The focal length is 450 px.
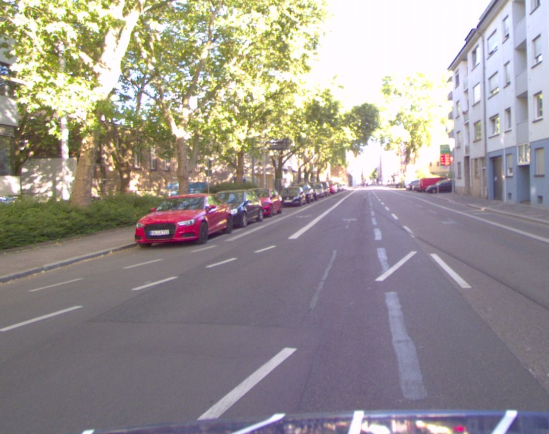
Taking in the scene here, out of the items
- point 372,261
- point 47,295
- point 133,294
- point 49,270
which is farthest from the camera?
point 49,270

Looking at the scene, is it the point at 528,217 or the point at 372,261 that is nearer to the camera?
the point at 372,261

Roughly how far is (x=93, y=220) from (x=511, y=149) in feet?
71.7

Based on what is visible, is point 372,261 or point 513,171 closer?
point 372,261

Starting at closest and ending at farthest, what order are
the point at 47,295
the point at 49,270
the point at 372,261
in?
the point at 47,295
the point at 372,261
the point at 49,270

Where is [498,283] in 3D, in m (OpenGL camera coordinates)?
(3.65, -1.07, -6.82)

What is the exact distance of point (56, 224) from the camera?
1451 cm

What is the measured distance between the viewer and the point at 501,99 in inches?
1027

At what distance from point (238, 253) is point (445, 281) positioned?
5792 mm

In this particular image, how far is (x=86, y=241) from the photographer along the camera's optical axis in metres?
15.2

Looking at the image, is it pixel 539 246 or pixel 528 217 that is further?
pixel 528 217

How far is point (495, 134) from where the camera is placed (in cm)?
2852

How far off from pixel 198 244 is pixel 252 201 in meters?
6.52

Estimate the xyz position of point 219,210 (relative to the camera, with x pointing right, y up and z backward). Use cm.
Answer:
(-154, 25, -1491)

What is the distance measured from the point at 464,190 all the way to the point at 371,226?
25.4 metres

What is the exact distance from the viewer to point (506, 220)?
17092 millimetres

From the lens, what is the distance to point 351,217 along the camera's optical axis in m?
20.6

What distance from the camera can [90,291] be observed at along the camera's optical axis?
8.57 metres

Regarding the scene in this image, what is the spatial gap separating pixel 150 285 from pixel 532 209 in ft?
60.4

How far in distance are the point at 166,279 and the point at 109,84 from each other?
9.49m

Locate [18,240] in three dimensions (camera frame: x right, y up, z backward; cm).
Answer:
(-618, -50, -1288)

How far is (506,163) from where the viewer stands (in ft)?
84.2

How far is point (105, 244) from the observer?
1445 cm
